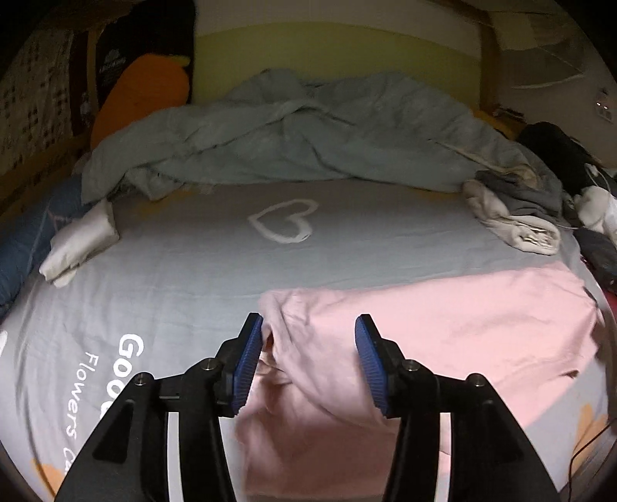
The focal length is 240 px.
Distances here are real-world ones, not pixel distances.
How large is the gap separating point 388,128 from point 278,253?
0.53 meters

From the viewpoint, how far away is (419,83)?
0.63 metres

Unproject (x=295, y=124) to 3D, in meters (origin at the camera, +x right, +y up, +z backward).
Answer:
(-0.029, 0.318, -0.503)

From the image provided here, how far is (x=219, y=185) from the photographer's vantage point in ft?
1.63

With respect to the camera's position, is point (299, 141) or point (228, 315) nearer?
point (228, 315)

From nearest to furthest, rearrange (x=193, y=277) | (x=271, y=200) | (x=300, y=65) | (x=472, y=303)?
(x=472, y=303), (x=193, y=277), (x=271, y=200), (x=300, y=65)

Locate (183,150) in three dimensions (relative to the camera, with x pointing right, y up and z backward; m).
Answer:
(-0.317, 0.276, -0.500)

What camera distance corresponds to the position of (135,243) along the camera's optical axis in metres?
0.31

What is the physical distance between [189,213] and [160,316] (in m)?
0.24

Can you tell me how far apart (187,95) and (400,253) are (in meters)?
0.97

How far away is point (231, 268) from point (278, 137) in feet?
1.21

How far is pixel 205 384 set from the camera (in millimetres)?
65

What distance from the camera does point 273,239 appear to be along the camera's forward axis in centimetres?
32.4

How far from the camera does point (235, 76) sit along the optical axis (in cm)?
72.2

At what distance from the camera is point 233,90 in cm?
70.1

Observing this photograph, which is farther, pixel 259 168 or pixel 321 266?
pixel 259 168

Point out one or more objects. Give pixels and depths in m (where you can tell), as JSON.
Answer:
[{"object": "grey bed sheet", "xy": [193, 278], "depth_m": 0.255}, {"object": "pink garment", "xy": [444, 328], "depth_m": 0.176}, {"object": "crumpled light-blue duvet", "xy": [293, 143], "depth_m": 0.489}, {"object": "white folded cloth", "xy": [81, 243]}]

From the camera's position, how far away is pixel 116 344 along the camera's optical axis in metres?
0.17
